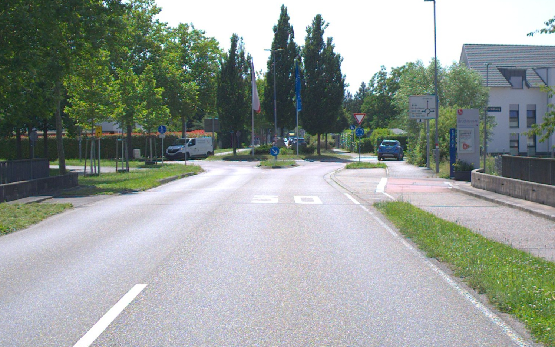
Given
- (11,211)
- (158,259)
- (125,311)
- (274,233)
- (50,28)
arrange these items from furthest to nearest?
1. (50,28)
2. (11,211)
3. (274,233)
4. (158,259)
5. (125,311)

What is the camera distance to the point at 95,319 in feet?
33.4

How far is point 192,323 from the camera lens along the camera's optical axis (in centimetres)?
999

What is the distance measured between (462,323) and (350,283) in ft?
9.21

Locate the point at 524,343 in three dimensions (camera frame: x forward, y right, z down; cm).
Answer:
(925, 180, 123)

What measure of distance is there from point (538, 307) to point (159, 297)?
3446mm

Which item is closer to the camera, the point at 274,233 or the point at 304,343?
the point at 304,343

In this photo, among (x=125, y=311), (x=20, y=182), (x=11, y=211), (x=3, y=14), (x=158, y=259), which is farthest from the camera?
(x=3, y=14)

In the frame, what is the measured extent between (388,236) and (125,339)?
33.5 ft

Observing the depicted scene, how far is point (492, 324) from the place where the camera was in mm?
10180

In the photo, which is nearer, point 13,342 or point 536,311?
point 13,342

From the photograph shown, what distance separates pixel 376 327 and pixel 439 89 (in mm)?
70003

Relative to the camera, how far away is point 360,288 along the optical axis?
494 inches

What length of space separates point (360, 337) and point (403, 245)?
814 centimetres

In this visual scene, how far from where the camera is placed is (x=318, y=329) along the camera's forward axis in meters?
9.88

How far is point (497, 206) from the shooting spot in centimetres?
2783

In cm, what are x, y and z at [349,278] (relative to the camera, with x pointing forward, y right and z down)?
(1334, 76, 110)

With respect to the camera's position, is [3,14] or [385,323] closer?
[385,323]

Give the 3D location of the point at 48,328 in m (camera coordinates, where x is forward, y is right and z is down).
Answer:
(9.90, -1.77, 1.19)

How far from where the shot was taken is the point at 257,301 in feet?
37.8

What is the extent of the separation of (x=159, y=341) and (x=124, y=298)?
251 centimetres

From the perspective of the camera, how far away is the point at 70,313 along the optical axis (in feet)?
34.8

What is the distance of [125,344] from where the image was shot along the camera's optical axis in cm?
907
